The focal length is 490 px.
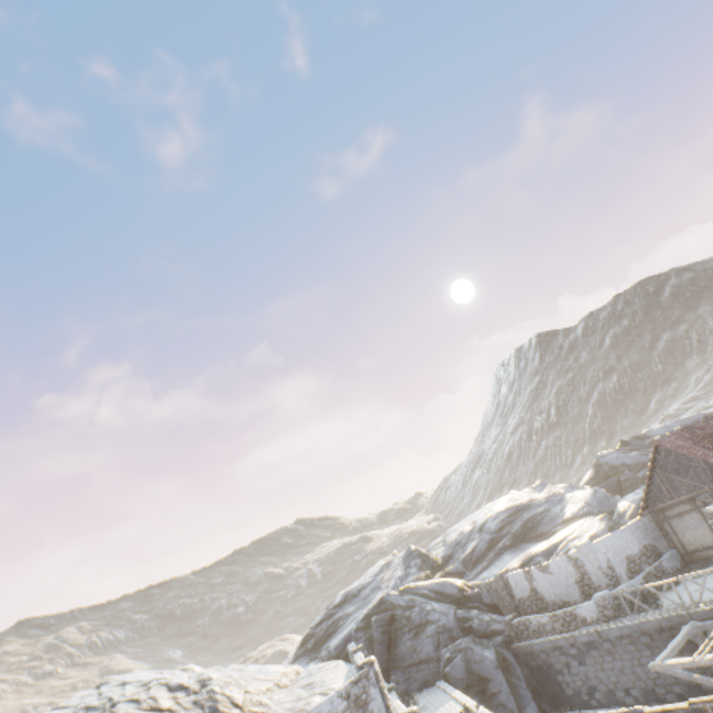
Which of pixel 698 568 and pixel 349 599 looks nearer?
pixel 698 568

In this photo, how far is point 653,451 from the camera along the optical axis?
77.1 feet

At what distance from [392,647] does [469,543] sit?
12.9 metres

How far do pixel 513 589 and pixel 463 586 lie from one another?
14.3 ft

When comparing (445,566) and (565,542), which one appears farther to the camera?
(445,566)

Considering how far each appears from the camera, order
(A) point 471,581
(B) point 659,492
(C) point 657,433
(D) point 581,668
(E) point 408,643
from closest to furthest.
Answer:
(D) point 581,668 < (B) point 659,492 < (E) point 408,643 < (A) point 471,581 < (C) point 657,433

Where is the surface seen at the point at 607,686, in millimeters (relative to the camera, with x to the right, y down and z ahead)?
(11110, 14378, 21264)

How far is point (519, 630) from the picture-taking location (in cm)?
2562

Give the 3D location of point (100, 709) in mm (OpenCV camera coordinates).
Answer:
(-11137, 15604, 23873)

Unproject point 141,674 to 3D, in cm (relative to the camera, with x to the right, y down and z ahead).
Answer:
(-1135, 1712, 2873)

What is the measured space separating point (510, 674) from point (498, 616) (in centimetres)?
323

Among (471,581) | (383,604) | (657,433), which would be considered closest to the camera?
(383,604)

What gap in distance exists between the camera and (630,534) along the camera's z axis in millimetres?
24179

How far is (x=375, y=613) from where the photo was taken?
30.3m

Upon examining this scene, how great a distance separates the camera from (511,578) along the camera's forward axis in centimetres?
2691

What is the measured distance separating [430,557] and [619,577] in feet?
58.8

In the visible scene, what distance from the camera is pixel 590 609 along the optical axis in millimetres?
22039

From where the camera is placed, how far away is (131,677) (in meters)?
27.9

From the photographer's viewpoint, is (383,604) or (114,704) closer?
(114,704)

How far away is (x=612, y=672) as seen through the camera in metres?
21.1

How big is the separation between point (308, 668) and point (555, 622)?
15.0m

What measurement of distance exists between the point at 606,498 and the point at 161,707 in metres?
31.8

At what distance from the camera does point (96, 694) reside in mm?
26087
